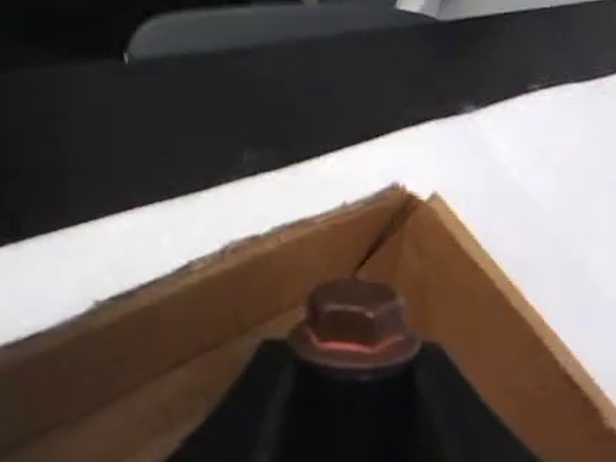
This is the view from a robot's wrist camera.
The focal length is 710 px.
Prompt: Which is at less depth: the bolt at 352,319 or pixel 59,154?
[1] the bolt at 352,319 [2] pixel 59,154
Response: [1] the bolt at 352,319

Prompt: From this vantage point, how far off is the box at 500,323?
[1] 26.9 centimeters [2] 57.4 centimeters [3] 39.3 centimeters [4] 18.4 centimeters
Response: [4] 18.4 centimeters

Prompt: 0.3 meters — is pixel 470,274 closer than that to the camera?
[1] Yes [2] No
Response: [1] Yes

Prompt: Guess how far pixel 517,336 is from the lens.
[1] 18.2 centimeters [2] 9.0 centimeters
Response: [1] 18.2 centimeters

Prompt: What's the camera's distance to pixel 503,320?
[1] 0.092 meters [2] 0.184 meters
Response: [2] 0.184 meters

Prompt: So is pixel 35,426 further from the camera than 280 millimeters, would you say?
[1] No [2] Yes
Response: [1] No

